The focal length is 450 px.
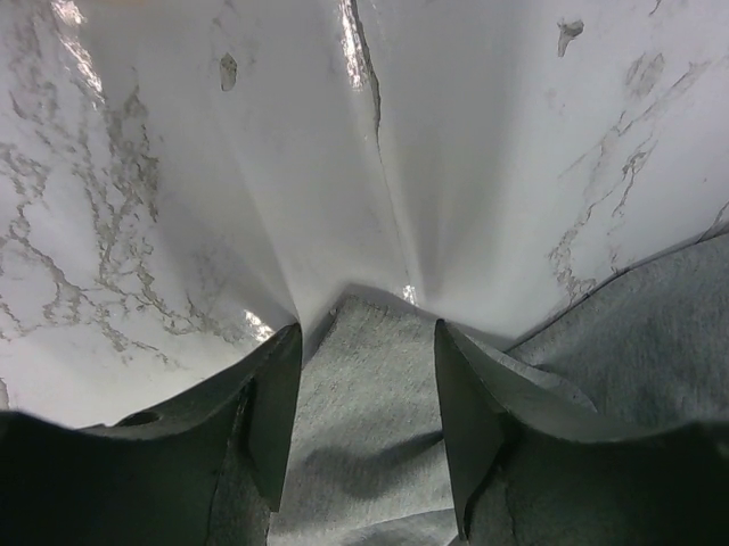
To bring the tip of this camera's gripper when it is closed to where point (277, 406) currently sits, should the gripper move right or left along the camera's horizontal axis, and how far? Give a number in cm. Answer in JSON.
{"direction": "left", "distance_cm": 2.1}

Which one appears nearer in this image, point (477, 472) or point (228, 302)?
point (477, 472)

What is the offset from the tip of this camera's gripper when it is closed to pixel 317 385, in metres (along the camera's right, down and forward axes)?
(-0.019, 0.023, 0.019)

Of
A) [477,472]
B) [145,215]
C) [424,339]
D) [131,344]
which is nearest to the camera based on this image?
[477,472]

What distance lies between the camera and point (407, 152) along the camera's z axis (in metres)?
0.120

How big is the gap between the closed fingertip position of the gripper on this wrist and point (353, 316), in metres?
0.006

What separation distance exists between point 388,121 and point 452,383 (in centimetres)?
6.9

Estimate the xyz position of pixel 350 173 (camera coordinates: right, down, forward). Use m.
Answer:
(-0.005, -0.027, 0.119)

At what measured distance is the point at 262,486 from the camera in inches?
3.77

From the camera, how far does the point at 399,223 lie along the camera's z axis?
0.440ft

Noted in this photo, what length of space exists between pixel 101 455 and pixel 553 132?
0.131 m

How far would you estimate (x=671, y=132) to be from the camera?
144 mm

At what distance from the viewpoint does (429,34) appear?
0.334 ft

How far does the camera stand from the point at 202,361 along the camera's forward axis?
0.479 ft

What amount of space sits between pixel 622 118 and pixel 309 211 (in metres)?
0.099

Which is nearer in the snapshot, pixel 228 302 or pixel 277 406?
pixel 277 406

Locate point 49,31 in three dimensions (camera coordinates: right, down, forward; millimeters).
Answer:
(-59, -45, 81)

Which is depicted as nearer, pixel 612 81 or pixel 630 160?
pixel 612 81

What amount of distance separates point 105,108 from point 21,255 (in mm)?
44

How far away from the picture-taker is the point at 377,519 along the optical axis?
19.5 cm

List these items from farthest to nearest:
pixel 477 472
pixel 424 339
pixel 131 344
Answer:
pixel 424 339
pixel 131 344
pixel 477 472

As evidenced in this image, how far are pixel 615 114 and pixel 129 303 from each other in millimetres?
152

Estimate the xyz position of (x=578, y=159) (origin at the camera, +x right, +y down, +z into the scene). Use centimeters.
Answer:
(6.5, -3.6, 13.9)

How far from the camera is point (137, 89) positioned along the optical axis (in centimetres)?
9.1

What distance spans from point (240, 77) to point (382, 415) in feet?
0.474

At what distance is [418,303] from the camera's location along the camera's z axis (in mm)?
160

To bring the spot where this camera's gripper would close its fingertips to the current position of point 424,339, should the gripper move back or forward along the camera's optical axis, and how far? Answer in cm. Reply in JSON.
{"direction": "forward", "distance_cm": 1.9}
